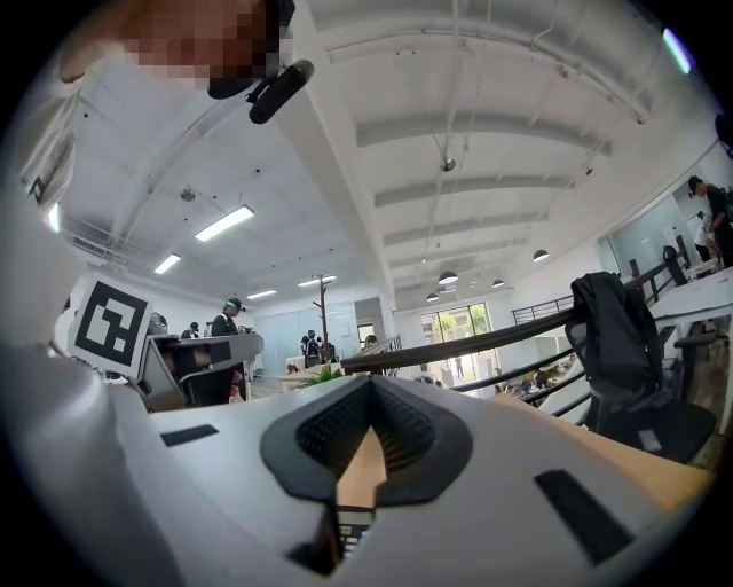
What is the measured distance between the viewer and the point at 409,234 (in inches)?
183.27

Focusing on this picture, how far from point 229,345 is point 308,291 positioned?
6447mm

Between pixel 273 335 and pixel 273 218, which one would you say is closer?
pixel 273 218

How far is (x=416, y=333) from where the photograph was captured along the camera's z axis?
258.78 inches

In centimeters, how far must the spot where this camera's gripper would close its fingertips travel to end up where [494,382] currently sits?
94.5

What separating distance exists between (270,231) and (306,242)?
990mm

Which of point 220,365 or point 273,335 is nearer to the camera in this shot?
point 220,365

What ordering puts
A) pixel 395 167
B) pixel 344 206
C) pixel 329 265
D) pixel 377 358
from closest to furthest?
pixel 377 358, pixel 344 206, pixel 395 167, pixel 329 265

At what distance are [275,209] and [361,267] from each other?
3.552m

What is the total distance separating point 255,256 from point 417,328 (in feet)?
20.067

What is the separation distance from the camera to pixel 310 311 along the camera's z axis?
19.797 ft

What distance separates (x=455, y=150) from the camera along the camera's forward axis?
221.1cm

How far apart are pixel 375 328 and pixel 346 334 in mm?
985

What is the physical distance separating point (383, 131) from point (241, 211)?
219.9cm

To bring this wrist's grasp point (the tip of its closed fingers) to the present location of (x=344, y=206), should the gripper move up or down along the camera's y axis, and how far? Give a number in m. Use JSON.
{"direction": "up", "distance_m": 0.765}

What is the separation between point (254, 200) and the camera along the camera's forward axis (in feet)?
8.843

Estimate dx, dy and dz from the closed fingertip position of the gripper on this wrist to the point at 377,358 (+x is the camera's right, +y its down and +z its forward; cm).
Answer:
(4.1, 26.6, 70.0)

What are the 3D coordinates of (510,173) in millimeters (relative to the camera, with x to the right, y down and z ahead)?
(2995, -2537, 2689)

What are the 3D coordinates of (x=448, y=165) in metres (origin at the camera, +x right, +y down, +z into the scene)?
(0.943, -1.530, 1.731)

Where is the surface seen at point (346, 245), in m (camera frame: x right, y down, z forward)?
(-0.688, -1.327, 4.880)

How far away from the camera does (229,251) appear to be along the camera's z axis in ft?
13.043

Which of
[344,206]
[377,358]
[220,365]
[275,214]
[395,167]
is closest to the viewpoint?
[220,365]

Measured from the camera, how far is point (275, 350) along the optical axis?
5.872m

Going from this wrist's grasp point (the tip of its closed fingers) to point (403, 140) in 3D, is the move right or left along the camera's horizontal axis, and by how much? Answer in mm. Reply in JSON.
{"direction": "right", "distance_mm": 513}

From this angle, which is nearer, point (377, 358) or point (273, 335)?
point (377, 358)

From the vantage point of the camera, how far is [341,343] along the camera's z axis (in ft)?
18.644

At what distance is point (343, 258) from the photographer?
5520mm
